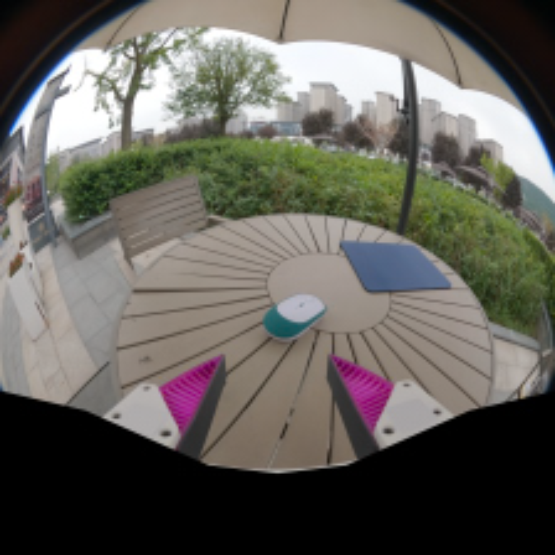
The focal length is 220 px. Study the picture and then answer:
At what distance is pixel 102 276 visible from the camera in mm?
1613

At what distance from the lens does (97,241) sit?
2030 millimetres

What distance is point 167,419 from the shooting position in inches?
2.69

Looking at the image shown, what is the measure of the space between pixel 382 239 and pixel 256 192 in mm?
1800

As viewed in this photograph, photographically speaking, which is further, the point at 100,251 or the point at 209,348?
the point at 100,251

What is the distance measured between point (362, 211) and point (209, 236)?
4.493 feet

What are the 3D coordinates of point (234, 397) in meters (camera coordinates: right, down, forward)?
(-0.049, 0.137, 0.215)

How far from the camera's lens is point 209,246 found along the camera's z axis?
1.686 feet

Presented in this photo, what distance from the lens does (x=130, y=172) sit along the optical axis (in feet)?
7.637

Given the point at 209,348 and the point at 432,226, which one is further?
the point at 432,226

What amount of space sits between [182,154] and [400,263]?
376.6 cm

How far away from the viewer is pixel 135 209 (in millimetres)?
773

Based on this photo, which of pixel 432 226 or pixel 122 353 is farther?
pixel 432 226

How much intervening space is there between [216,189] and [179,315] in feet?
7.410

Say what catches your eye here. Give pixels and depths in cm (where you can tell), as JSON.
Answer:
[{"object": "parasol pole", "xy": [412, 130], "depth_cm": 63.2}, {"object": "small mouse", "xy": [296, 315], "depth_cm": 29.4}, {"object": "wooden chair", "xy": [164, 216], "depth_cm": 88.5}, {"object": "round slatted wooden table", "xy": [199, 310], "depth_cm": 33.0}, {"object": "green hedge", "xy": [323, 179]}]

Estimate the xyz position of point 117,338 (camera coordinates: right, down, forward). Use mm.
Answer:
(-253, 97, 261)

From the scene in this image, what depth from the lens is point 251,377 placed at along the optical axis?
23.9 cm

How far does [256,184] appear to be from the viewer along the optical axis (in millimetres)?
2113
